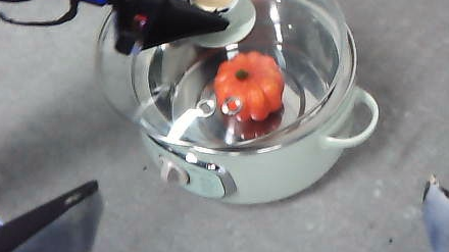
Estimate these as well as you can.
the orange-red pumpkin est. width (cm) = 8.1
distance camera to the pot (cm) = 44.7
